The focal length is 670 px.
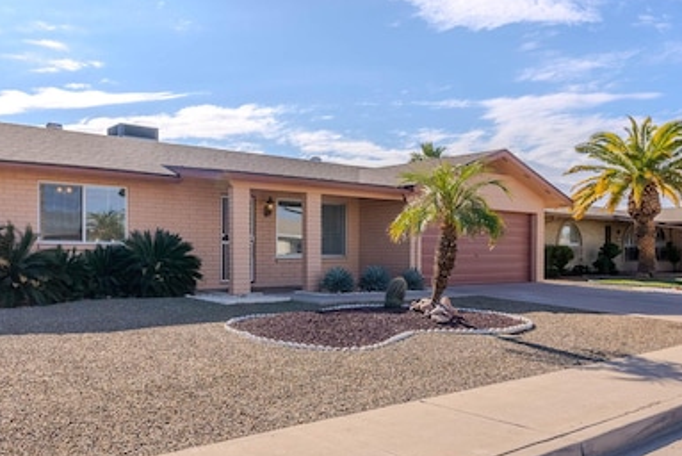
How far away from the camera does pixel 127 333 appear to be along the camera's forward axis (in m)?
9.67

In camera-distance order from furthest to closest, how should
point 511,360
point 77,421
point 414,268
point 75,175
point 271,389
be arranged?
point 414,268 → point 75,175 → point 511,360 → point 271,389 → point 77,421

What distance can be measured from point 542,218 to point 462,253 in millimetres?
4042

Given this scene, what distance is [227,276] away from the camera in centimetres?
1759

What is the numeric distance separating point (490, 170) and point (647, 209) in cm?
920

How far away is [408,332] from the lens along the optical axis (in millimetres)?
10475

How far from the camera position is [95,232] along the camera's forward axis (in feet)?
50.2

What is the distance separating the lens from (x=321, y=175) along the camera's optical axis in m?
20.6

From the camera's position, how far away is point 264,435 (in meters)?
5.25

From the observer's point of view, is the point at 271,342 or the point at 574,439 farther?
the point at 271,342

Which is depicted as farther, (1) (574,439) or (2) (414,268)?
(2) (414,268)

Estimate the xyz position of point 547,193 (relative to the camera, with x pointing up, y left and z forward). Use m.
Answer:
(1.10, -6.71, 22.77)

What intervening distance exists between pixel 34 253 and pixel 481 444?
10.7 meters

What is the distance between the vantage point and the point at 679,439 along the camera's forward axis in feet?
20.0

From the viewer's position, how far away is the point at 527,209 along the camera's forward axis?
23.2 m

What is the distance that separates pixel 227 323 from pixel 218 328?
0.42 metres

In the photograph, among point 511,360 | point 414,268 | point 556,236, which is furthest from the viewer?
point 556,236

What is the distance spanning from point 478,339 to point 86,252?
29.5 feet

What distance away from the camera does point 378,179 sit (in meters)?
21.6

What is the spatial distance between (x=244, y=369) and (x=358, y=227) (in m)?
13.0

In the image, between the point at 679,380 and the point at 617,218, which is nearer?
the point at 679,380

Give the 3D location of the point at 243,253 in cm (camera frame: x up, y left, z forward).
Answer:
(-62, 232, 1570)

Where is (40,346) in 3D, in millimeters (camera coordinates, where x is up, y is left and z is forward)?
(-1536, 3907, 8359)
